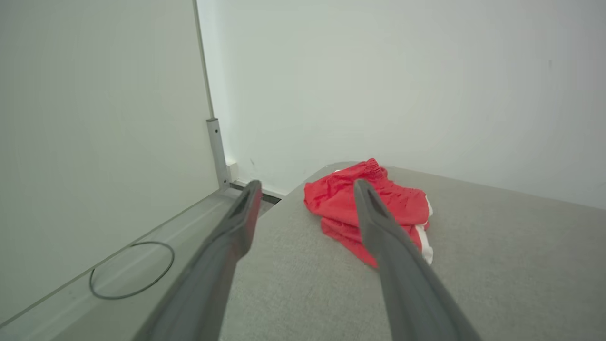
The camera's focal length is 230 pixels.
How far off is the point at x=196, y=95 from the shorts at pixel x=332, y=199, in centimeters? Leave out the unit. 72
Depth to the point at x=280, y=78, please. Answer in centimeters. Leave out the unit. 79
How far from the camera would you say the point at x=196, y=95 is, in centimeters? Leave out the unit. 83
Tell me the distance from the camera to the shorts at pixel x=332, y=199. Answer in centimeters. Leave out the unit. 34
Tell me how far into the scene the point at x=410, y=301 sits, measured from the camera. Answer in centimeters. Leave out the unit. 6
